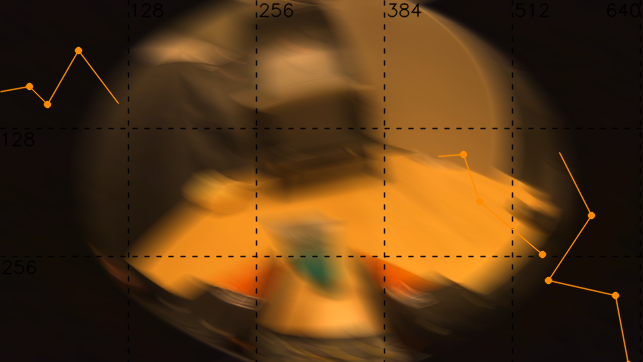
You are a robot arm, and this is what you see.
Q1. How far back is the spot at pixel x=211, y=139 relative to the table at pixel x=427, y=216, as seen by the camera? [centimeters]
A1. 54.7 centimeters

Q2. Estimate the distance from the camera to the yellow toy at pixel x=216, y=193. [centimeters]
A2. 45.3 centimeters

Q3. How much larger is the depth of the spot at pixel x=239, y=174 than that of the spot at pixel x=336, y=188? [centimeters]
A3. 42.4 centimeters

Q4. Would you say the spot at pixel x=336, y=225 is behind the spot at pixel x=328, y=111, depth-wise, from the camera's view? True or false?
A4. false

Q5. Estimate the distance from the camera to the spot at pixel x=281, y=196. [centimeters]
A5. 49.8 centimeters

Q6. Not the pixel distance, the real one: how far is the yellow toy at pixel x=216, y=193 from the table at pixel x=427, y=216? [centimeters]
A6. 58.0 centimeters

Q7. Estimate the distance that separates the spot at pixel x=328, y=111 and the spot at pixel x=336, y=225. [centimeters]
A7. 51.1 centimeters

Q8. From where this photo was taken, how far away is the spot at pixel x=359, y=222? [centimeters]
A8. 29.3 centimeters

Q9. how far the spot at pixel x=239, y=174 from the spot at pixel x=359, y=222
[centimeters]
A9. 86.0 centimeters

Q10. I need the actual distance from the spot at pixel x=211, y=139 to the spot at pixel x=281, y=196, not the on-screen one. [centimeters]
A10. 75.1 centimeters

